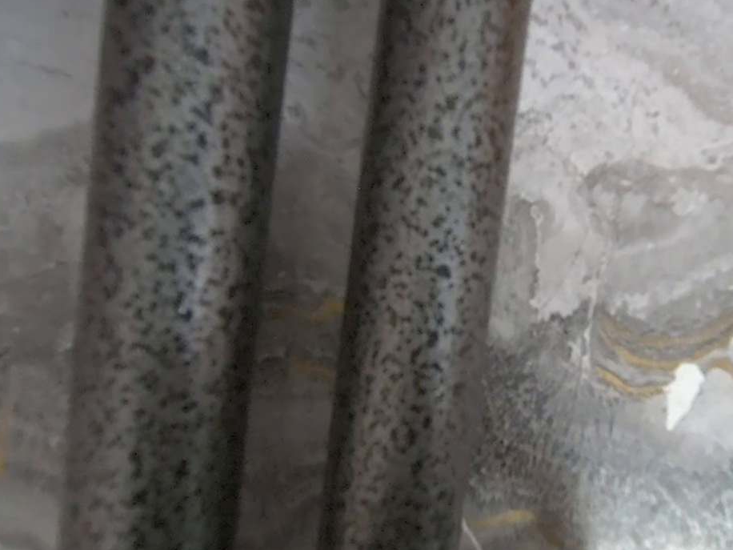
[request] Which lies at the greater depth: the point at (177, 170) or the point at (680, 136)?
[reply] point at (680, 136)
[request] distance the point at (177, 170) and the point at (690, 265)
Use cm. Digits only.
[reply] 9.0
[request] Which of the point at (479, 159) and the point at (690, 265) is at the front, depth-wise?
[reply] point at (479, 159)
[request] the camera and the point at (233, 46) less than 3 cm apart?
[reply] No
